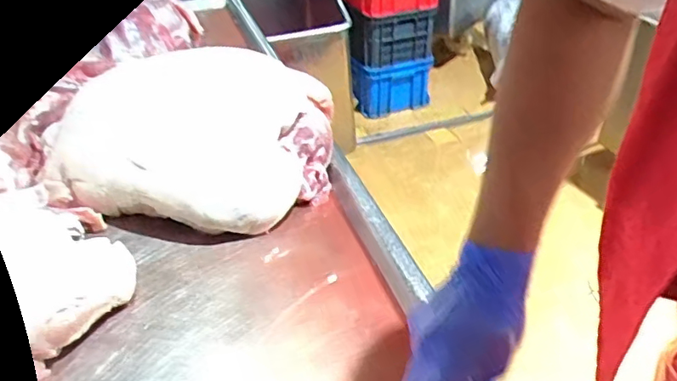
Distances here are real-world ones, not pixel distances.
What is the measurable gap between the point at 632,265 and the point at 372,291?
48.7cm

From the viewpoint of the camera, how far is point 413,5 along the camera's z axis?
252.0 centimetres

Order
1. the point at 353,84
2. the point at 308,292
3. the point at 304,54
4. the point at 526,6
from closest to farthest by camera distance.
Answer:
the point at 526,6
the point at 308,292
the point at 304,54
the point at 353,84

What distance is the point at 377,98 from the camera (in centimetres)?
247.7

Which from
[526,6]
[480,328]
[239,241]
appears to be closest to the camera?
[526,6]

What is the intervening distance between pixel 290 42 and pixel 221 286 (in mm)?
1202

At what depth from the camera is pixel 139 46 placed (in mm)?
1057

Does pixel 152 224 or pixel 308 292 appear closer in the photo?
pixel 308 292

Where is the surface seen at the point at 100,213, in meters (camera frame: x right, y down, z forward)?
(-0.315, 0.031, 0.741)

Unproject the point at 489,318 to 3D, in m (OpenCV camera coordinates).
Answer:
(0.112, 0.095, 0.415)

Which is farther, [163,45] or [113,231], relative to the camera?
[163,45]

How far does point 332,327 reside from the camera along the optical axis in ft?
1.966

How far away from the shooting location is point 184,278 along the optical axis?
67.0cm

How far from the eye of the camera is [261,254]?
70.7cm

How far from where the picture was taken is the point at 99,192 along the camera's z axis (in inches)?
29.04

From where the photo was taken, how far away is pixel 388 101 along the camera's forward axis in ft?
8.254

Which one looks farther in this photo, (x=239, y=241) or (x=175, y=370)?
(x=239, y=241)

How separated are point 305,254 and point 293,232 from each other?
47 mm

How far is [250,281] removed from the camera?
0.664 m

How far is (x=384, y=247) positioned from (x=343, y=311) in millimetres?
101

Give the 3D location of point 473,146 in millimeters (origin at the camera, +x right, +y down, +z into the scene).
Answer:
(639, -208, 2651)

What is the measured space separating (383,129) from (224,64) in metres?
1.749

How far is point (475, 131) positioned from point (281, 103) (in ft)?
6.538
